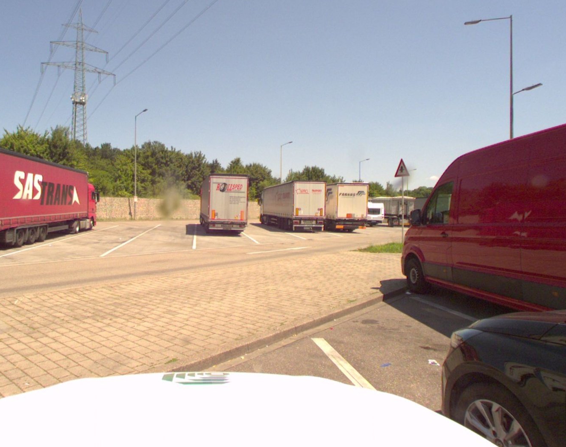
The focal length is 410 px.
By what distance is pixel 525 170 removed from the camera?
19.6 ft

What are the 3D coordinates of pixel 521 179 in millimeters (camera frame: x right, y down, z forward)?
(2859, -548, 6012)

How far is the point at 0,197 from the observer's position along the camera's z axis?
13.5 metres

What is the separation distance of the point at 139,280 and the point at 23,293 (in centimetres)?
224

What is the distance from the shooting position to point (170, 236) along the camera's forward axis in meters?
24.9

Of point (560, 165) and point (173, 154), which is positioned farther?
point (173, 154)

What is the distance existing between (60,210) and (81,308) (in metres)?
17.8

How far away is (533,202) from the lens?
5.79 metres

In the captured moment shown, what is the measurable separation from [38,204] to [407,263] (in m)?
16.3

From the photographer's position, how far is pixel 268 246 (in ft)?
64.9

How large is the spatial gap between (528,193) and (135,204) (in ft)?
146

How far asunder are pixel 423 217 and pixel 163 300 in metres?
5.03

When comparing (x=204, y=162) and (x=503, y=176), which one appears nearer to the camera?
(x=503, y=176)

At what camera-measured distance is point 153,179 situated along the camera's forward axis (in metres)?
52.9

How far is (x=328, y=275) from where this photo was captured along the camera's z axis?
32.6 ft

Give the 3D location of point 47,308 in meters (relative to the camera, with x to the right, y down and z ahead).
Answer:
(-3.47, 1.26, 5.51)

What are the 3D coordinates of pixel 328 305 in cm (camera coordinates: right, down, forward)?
(63, 127, 689)

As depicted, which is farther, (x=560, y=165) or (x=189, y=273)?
(x=189, y=273)

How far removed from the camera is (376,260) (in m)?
13.4

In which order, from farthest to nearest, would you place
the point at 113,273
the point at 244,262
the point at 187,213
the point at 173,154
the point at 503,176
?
1. the point at 173,154
2. the point at 187,213
3. the point at 244,262
4. the point at 113,273
5. the point at 503,176

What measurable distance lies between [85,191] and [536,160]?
25.4m

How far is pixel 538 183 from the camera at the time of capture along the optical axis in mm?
5701

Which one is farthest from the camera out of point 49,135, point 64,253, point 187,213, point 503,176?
point 187,213
